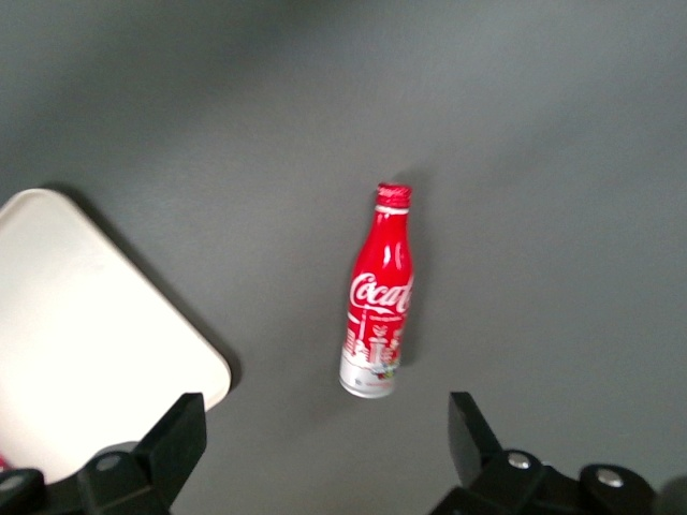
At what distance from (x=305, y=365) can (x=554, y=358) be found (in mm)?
240

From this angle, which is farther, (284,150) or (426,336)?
(426,336)

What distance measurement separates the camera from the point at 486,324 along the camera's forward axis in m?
0.388

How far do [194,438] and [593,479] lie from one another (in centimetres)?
11.1

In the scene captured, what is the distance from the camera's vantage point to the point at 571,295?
37.6cm

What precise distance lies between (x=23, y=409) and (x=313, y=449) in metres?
0.306

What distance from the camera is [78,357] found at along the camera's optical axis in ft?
1.344

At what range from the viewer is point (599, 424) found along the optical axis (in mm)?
414

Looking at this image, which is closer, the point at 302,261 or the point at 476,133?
the point at 476,133

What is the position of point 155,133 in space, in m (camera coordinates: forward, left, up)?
(0.347, 0.163, 0.105)

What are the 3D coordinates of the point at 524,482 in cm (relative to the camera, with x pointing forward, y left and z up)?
(8.7, -3.7, -4.8)

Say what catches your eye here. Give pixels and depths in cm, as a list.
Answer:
- coke bottle [380, 292]: 32.8 cm

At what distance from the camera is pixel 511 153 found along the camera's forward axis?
0.343 meters

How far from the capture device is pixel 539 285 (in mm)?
375

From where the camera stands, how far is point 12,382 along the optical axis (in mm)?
419

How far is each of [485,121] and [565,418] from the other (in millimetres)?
304

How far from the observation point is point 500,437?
421 millimetres

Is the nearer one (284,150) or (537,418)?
(284,150)
